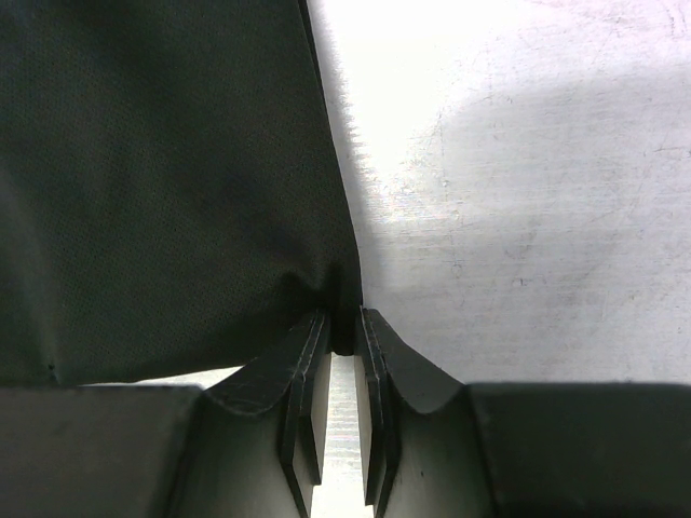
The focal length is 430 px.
the point at <511, 298> distance from lens	0.14 metres
further back: the point at <344, 477> or the point at <659, 23>	The point at <344, 477>
depth at the point at <108, 339>	0.17 metres
the point at <408, 126> camera range	0.13 metres
est. distance the point at <382, 334> to the point at <650, 49>	0.11 metres
